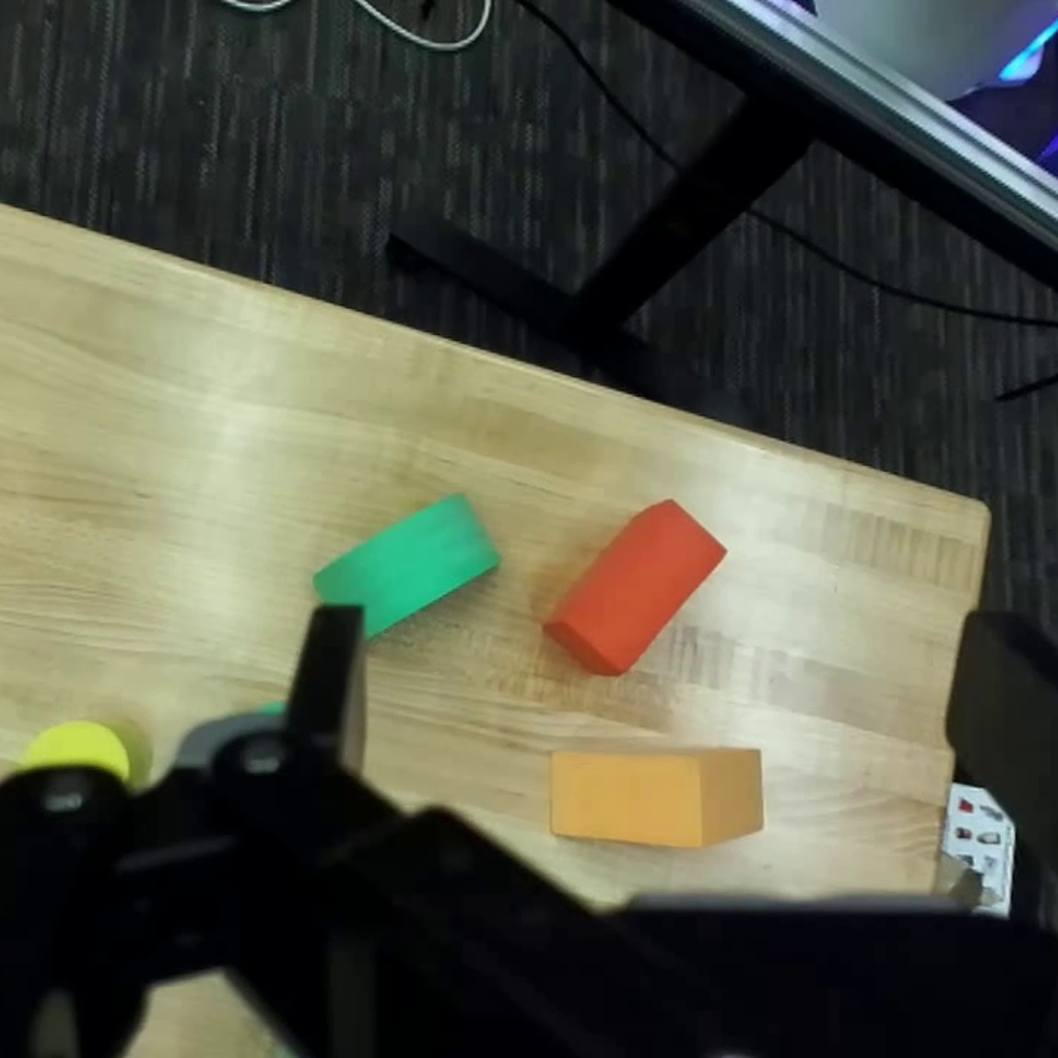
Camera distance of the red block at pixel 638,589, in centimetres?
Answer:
46.9 cm, roughly.
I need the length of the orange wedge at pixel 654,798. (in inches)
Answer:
Best guess, 3.9 in.
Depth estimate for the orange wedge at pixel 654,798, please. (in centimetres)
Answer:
Close to 46.1 cm.
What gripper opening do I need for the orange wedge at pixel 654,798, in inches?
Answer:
About 1.6 in.
